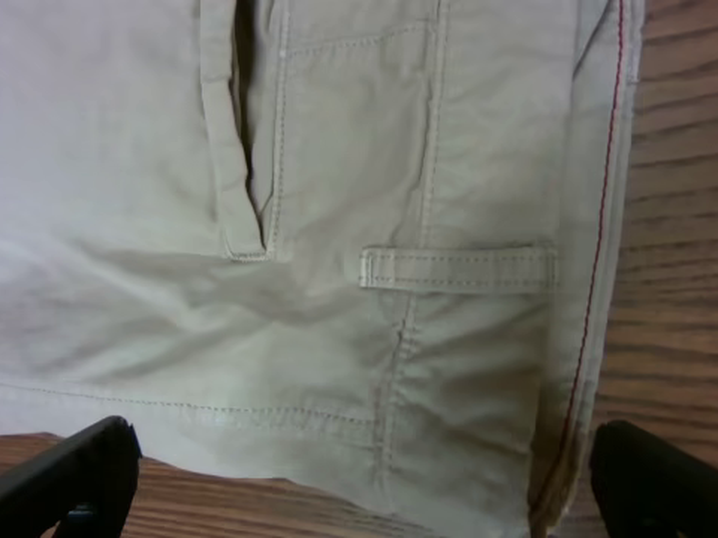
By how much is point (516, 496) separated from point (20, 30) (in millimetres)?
289

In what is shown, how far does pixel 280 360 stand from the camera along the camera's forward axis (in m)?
0.191

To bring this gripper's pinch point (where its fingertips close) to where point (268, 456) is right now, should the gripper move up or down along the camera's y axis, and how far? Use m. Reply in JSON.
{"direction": "down", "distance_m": 0.040}

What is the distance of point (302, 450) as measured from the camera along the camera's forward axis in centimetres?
18.8

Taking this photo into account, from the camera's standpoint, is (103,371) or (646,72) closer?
(646,72)

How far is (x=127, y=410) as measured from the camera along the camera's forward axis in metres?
0.214

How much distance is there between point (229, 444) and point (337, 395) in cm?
5.1

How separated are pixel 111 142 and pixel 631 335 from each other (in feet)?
0.731

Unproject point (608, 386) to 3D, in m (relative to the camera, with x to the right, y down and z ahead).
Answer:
(0.085, 0.040, 0.164)

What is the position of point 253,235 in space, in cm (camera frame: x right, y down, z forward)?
(-4.2, -1.3, 19.2)

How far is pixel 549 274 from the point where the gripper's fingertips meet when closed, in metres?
0.090

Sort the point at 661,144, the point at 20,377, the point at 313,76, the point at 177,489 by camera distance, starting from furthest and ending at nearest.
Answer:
1. the point at 20,377
2. the point at 177,489
3. the point at 313,76
4. the point at 661,144

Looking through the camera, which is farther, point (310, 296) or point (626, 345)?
point (310, 296)

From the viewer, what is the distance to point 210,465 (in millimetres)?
201

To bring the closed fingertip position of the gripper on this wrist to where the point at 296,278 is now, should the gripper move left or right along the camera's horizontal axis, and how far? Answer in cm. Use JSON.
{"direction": "left", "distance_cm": 2.5}

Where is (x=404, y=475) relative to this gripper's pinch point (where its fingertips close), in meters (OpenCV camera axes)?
(0.015, 0.039, 0.076)

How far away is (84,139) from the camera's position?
218 millimetres

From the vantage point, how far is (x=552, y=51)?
150 mm

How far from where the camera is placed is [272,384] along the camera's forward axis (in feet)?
0.628

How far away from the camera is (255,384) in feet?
0.635

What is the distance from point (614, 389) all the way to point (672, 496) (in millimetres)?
101

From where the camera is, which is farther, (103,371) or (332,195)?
(103,371)

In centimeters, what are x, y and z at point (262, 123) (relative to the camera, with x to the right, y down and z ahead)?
(-3.8, -5.7, 18.9)

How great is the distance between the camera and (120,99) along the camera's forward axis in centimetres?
21.2

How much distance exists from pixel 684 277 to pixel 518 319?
0.184 ft

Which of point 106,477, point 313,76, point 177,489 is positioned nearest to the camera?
point 106,477

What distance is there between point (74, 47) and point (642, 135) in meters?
0.237
